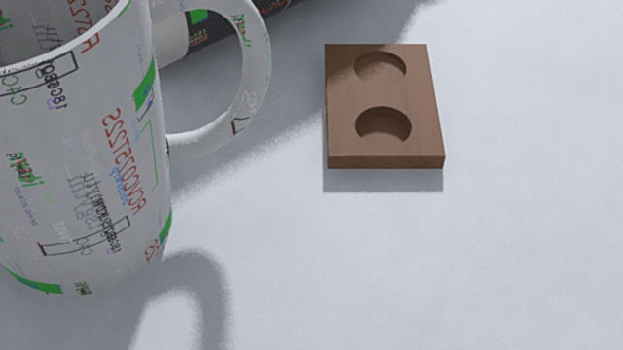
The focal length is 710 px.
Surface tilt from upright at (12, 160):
3 deg
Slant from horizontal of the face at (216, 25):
77 deg
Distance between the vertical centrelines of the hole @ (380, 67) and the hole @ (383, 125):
0.04 meters
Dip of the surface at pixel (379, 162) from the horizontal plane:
90 deg
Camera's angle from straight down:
40 deg
